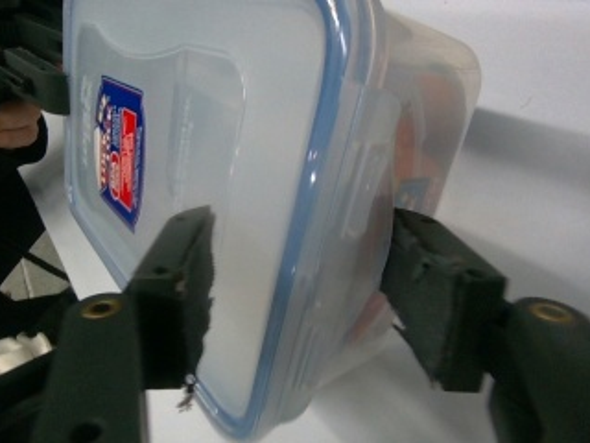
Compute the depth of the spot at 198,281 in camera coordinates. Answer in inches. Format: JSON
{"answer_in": 3.2}
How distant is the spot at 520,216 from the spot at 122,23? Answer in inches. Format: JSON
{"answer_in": 6.8}
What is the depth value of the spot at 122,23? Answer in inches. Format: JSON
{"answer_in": 6.3}
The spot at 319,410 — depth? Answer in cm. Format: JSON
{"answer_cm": 15.5}
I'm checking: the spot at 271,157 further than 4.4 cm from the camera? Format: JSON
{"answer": true}
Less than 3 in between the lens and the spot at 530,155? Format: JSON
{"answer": false}
